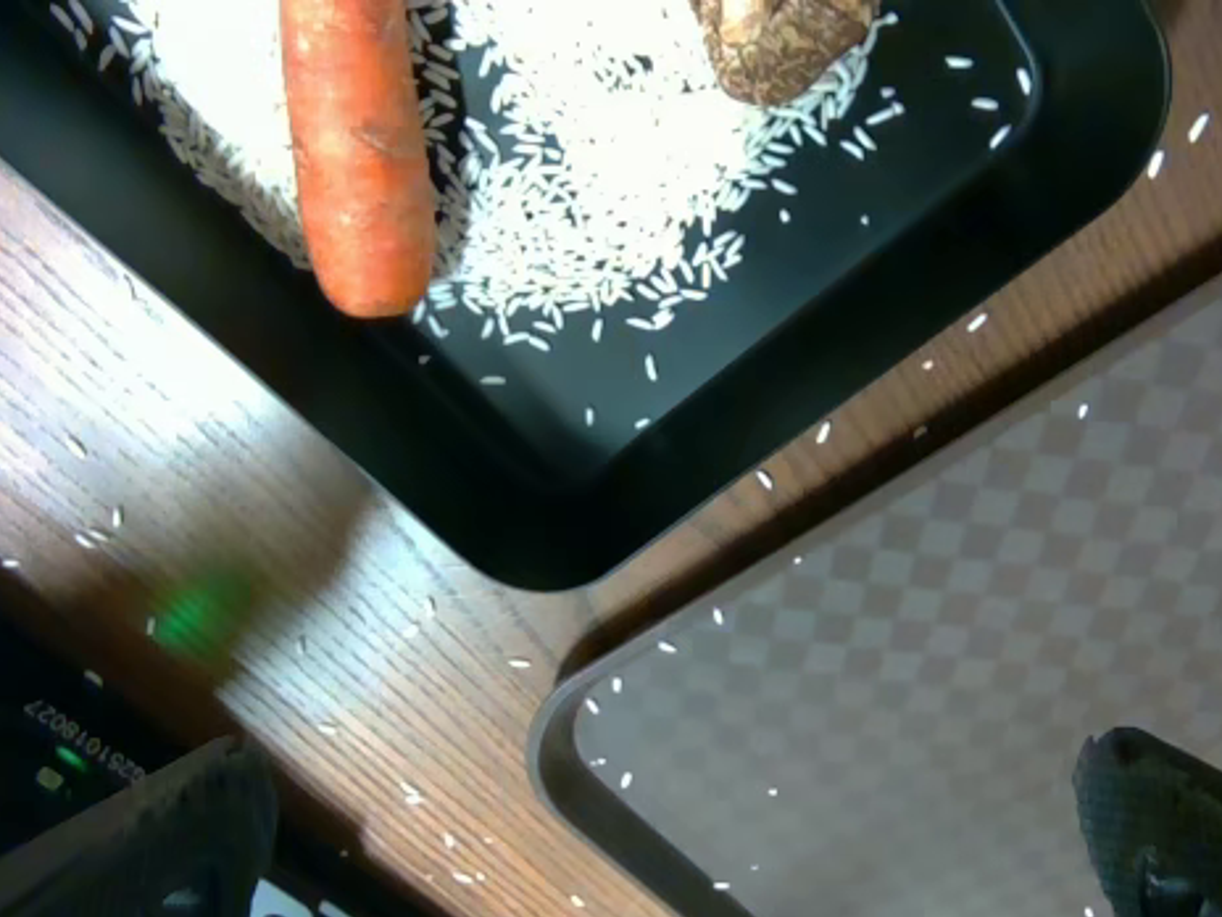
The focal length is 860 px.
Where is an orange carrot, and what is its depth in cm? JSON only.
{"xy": [359, 140], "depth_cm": 17.6}
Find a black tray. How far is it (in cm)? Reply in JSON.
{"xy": [546, 491], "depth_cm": 24.2}
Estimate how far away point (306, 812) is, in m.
0.310
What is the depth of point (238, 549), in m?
0.256
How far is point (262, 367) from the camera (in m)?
0.188
